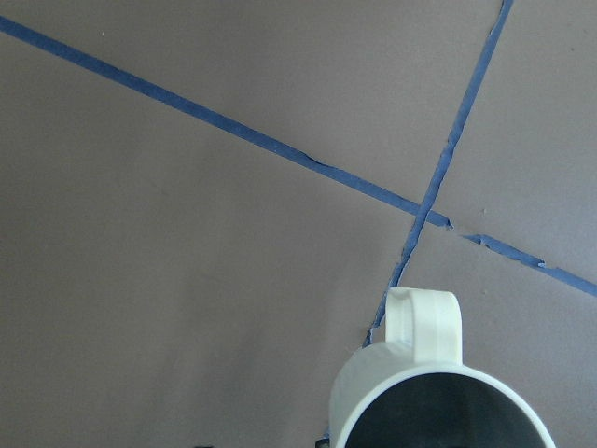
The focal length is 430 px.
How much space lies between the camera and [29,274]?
0.318m

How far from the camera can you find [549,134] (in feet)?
1.245

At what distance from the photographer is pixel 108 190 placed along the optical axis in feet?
1.060

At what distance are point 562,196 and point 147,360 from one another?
1.240ft

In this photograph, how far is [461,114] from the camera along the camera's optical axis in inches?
14.36

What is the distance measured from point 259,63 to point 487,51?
0.192m

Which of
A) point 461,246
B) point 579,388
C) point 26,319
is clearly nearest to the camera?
point 26,319

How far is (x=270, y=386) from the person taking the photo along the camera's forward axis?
13.91 inches

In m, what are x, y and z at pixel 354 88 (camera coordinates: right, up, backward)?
(0.044, 0.111, -0.349)

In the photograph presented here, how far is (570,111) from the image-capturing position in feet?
1.252

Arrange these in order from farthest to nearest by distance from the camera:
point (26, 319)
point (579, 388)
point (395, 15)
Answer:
1. point (579, 388)
2. point (395, 15)
3. point (26, 319)

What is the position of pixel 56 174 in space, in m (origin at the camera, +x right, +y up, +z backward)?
(-0.177, 0.038, -0.316)

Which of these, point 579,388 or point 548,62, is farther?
point 579,388

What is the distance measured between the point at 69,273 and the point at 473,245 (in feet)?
1.069

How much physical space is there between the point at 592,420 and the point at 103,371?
44.0cm

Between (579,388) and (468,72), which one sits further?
(579,388)

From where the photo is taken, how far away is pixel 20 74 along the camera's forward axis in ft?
1.010

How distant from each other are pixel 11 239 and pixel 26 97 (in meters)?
0.103

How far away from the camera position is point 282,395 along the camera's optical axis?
355 mm

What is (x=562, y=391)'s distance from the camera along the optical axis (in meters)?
0.399

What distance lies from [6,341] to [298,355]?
8.63 inches

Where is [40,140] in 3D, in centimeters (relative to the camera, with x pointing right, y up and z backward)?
(-18.7, 6.2, -31.3)

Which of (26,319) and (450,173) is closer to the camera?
(26,319)
